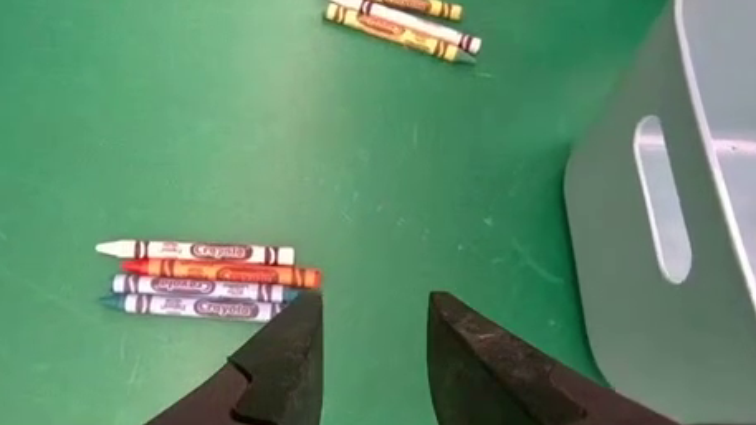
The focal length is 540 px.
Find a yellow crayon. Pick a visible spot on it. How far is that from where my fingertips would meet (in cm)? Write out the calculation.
Where the fingertips would meet: pixel (387, 322), depth ~ 10.9 cm
Yellow crayon: pixel (382, 28), depth ~ 30.9 cm
Forward = object depth - fingertip depth = 30.9 - 10.9 = 20.0 cm
Right of the fingertips ~ 1.7 cm
Down from the fingertips ~ -13.4 cm
Total distance = sqrt(forward**2 + right**2 + down**2) = sqrt(20.0**2 + 1.7**2 + (-13.4)**2) = 24.1 cm
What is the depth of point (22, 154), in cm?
27.0
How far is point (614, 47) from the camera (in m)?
0.323
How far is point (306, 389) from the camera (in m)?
0.077
